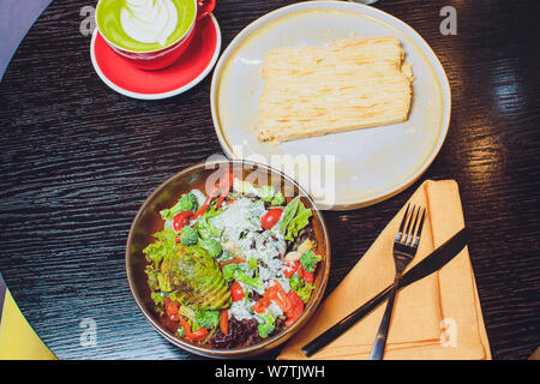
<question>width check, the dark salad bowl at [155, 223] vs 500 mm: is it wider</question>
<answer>no</answer>
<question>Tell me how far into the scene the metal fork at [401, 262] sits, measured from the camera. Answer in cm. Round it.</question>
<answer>72 cm</answer>
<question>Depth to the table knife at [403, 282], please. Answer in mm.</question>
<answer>716 mm</answer>
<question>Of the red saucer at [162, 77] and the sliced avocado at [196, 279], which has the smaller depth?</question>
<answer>the sliced avocado</answer>
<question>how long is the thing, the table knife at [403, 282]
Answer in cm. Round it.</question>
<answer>23 cm</answer>
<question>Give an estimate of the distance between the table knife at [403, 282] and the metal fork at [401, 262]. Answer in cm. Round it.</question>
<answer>2 cm</answer>
